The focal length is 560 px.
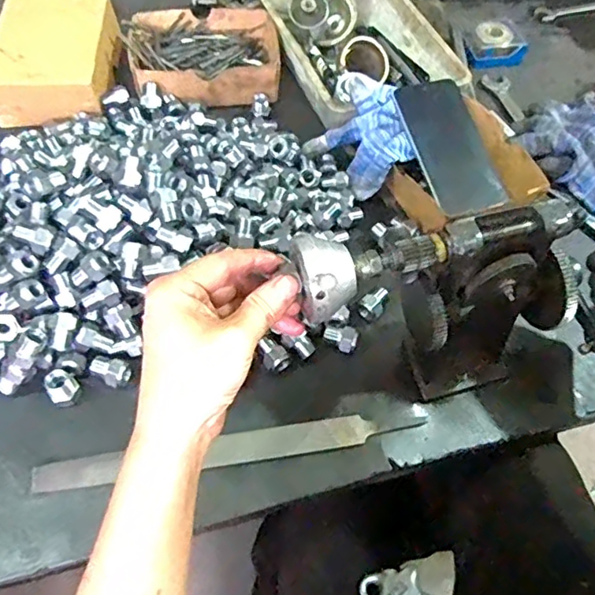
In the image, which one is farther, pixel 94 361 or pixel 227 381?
pixel 94 361

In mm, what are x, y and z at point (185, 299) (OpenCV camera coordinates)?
(-60, 1, 306)

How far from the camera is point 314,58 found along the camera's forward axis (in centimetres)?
70.1

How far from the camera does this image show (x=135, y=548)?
0.893ft

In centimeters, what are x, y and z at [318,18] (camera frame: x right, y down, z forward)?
(2.6, -34.2, 68.2)

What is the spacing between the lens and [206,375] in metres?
0.29

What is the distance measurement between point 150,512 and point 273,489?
17.4 centimetres

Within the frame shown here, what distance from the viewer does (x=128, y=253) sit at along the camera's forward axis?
45.5 cm

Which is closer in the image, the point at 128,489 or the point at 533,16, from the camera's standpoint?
the point at 128,489

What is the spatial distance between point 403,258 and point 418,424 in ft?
0.58

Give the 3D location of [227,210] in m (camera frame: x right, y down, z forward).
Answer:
(-0.063, -0.079, 0.508)

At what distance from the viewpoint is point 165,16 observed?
690 millimetres

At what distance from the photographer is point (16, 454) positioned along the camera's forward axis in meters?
0.44

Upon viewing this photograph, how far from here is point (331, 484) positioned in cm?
44.0

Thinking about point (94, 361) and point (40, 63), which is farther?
point (40, 63)

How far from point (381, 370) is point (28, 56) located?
0.51 m

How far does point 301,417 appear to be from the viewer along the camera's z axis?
461 millimetres

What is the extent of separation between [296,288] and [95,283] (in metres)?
0.21

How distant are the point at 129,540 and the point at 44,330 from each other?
0.23m

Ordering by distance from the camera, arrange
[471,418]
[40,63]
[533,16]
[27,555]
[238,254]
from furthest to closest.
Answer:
1. [533,16]
2. [40,63]
3. [471,418]
4. [27,555]
5. [238,254]

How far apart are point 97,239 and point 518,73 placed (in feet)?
1.93

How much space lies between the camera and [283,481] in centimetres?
43.9

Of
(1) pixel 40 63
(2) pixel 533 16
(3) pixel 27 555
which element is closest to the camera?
(3) pixel 27 555
